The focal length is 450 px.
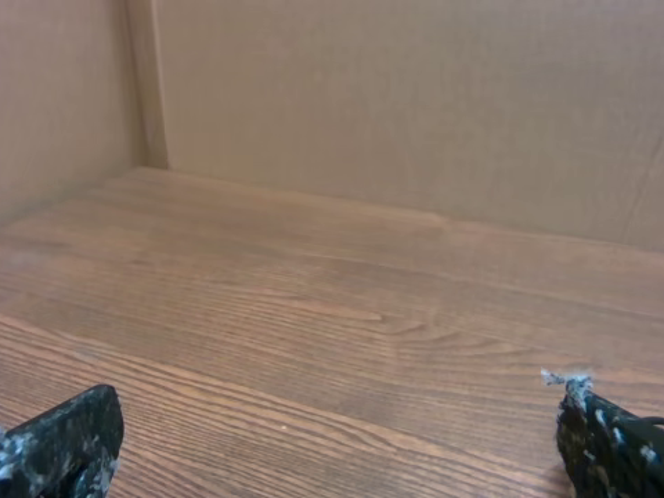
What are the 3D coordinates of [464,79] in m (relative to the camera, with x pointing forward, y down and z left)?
(0.530, -0.202, -0.157)

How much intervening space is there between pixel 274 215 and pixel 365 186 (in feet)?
0.444

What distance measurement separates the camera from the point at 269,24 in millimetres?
575

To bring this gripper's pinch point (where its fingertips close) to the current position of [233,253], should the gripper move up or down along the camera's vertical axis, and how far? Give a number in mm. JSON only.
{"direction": "up", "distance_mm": 28}

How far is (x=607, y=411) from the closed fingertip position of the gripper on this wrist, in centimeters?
5.1

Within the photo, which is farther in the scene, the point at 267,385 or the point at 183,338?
the point at 183,338

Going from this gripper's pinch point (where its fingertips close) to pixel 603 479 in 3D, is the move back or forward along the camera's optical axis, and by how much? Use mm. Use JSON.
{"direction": "back", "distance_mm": 17}

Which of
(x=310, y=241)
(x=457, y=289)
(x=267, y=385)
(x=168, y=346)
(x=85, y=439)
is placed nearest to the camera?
(x=85, y=439)

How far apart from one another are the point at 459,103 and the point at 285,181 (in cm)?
26.8

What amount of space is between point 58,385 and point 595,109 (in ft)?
1.919

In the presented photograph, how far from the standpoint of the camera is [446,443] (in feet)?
0.954

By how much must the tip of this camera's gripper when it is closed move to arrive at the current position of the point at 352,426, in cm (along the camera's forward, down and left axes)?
(20.6, 8.6, -1.2)

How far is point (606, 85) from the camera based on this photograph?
48.7 centimetres

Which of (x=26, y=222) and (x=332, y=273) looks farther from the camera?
(x=26, y=222)

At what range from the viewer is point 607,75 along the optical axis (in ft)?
1.583

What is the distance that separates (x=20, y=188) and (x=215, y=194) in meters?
0.242

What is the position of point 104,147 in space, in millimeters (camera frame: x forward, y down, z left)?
(692, -155, 348)

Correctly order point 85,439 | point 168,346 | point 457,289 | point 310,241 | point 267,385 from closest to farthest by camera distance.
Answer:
point 85,439 < point 267,385 < point 168,346 < point 457,289 < point 310,241

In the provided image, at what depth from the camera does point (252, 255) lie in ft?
1.630

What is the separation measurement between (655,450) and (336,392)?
27.6 cm

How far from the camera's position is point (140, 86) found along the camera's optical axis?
0.691 m

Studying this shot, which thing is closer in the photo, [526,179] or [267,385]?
[267,385]

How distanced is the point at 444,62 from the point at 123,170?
510mm

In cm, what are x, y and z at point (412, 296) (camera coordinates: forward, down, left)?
(43.6, 4.6, -7.9)

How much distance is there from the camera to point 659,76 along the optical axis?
46.8 centimetres

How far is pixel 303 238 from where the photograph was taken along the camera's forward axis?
0.538m

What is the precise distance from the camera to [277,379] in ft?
1.106
